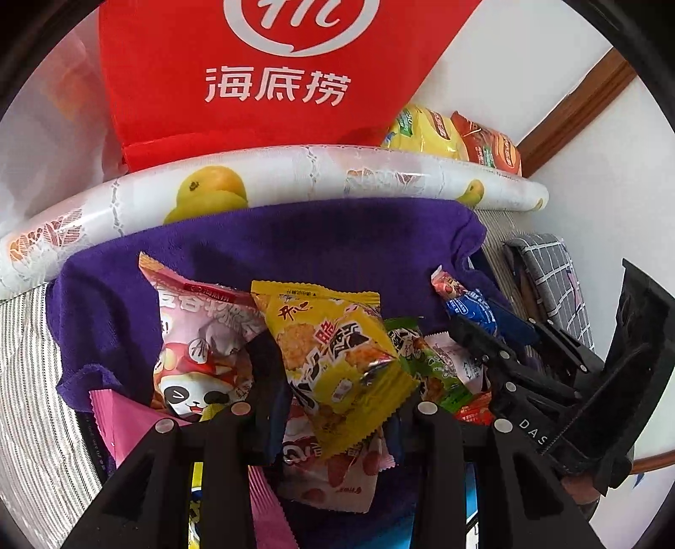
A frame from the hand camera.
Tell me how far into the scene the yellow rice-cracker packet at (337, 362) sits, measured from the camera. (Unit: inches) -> approx. 3.4 in
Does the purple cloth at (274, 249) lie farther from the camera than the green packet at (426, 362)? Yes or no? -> yes
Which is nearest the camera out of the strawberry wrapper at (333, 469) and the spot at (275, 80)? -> the strawberry wrapper at (333, 469)
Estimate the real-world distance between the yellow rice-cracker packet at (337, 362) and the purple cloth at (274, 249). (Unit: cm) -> approx. 10.5 cm
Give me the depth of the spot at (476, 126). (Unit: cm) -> approx. 29.8 cm
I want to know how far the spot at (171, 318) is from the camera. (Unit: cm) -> approx. 9.3 cm
